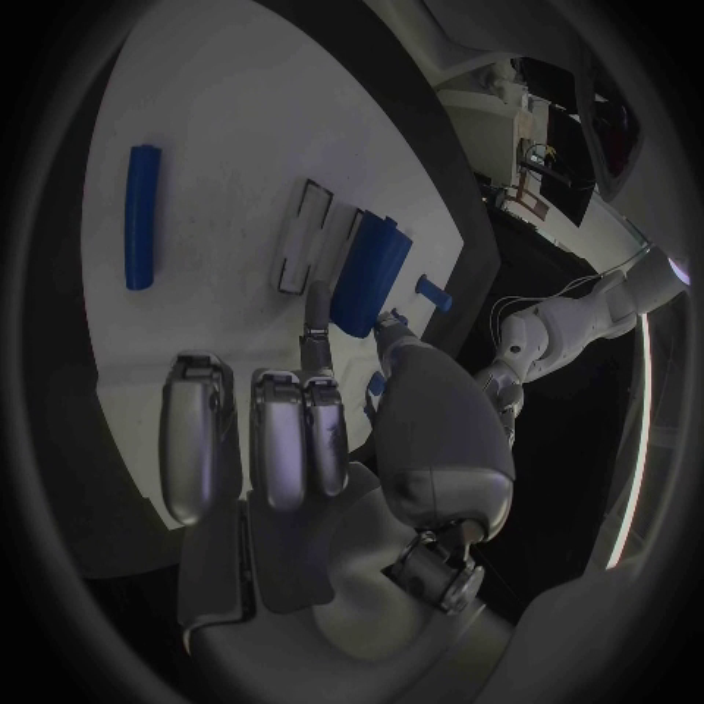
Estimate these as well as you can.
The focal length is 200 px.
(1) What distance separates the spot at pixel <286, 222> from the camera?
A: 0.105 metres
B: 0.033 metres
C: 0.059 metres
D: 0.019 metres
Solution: A
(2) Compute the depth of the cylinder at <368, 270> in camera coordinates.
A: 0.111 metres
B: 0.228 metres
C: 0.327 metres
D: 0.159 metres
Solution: A
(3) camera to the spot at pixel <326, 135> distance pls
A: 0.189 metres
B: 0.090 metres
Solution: B
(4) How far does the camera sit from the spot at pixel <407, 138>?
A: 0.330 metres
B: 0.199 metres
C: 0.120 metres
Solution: C
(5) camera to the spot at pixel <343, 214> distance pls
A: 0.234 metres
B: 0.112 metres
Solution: B
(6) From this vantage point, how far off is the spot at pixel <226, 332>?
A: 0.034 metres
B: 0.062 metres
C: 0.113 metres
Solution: C
